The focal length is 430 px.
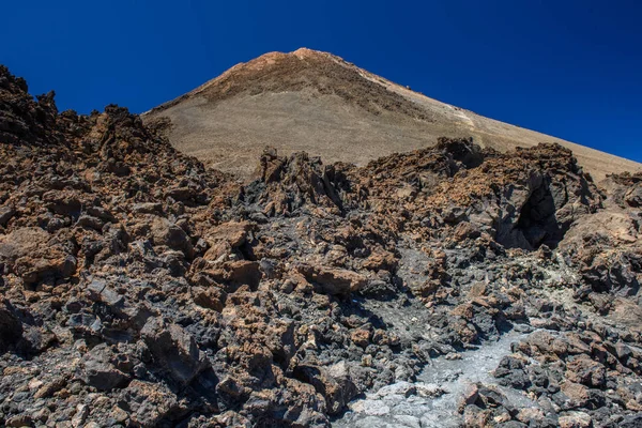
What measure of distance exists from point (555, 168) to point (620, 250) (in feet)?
11.8

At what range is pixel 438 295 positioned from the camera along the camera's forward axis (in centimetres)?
728

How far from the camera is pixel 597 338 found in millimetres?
6145

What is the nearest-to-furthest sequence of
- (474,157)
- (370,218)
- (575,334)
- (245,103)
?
(575,334), (370,218), (474,157), (245,103)

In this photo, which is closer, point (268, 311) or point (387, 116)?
point (268, 311)

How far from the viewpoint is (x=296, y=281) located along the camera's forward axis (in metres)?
6.26

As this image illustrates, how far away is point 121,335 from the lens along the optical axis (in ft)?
12.8

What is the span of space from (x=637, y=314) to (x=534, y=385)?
3655mm

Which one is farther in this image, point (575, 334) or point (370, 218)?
point (370, 218)

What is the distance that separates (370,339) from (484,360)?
5.09ft

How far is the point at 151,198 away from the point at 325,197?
3.56 metres

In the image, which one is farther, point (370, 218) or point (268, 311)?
point (370, 218)

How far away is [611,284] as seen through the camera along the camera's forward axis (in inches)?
324

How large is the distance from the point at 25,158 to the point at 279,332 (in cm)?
543

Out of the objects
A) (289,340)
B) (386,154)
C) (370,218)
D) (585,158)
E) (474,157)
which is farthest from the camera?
(585,158)

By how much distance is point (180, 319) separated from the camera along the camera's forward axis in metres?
4.45

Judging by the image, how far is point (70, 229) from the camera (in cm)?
553

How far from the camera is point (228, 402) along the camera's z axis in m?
3.83

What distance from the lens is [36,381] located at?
357 centimetres

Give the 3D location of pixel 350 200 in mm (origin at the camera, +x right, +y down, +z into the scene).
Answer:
(684, -311, 10086)

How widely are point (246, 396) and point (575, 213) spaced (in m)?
9.84

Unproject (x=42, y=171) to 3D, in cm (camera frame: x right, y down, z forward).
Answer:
(-423, -64, 659)

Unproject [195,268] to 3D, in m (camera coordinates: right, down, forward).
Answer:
(-1.67, 0.72, 5.76)
